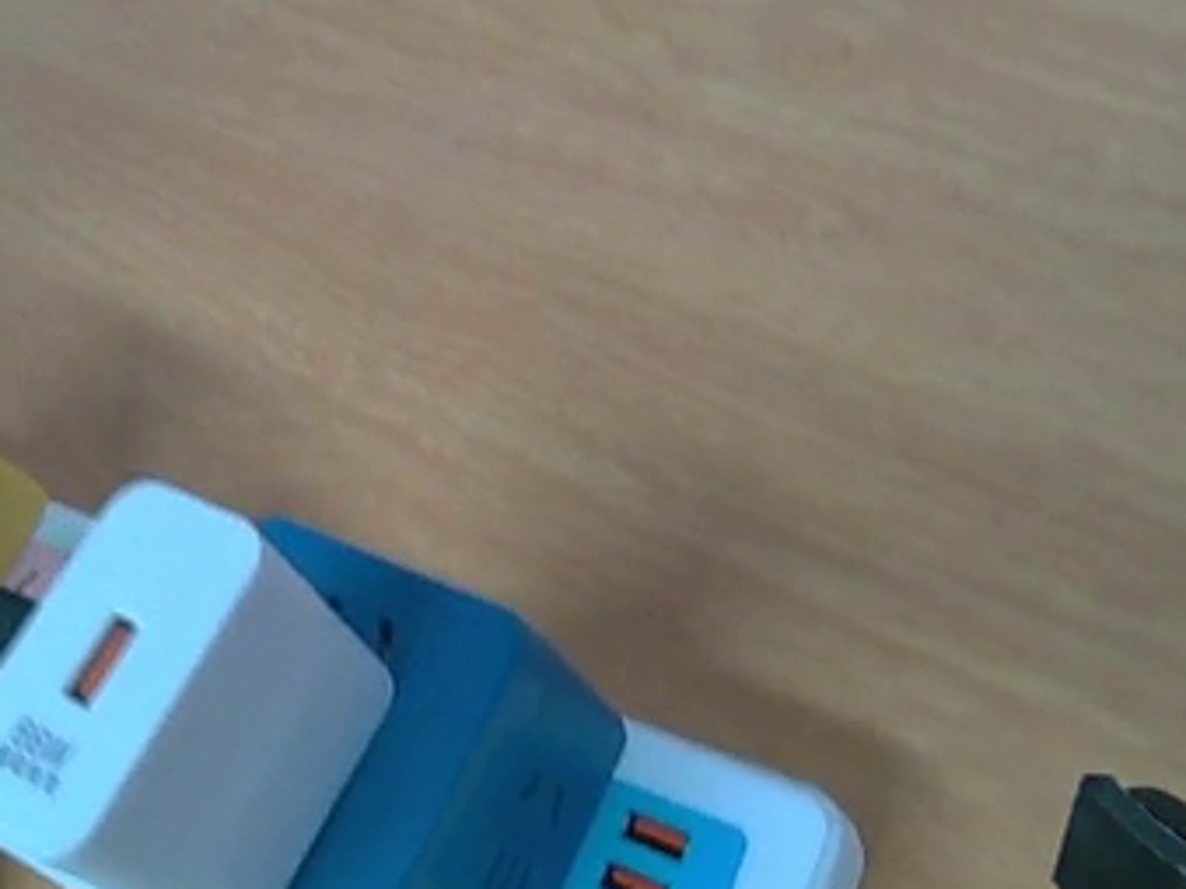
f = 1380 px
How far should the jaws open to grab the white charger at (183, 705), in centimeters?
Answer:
5.4 centimeters.
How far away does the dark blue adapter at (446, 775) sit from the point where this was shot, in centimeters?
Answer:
20.8 centimeters.
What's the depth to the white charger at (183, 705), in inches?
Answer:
7.0 inches.
